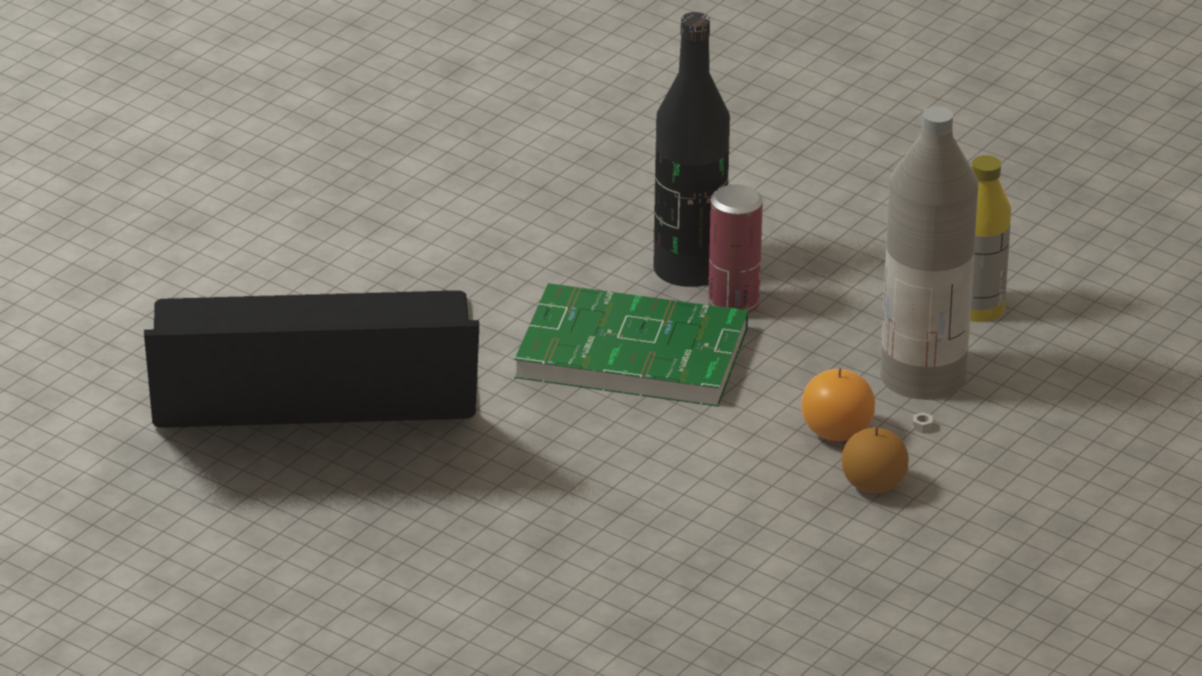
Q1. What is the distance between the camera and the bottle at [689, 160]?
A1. Approx. 5.06 metres.

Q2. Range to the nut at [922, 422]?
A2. Approx. 4.93 metres.

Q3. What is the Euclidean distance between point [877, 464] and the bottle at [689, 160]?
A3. Approx. 0.44 metres.

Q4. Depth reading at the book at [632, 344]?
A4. Approx. 5.02 metres.

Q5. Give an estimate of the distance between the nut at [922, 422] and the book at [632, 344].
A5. Approx. 0.31 metres.

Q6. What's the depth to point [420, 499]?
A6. Approx. 4.83 metres.

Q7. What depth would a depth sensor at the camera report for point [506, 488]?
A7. Approx. 4.85 metres.

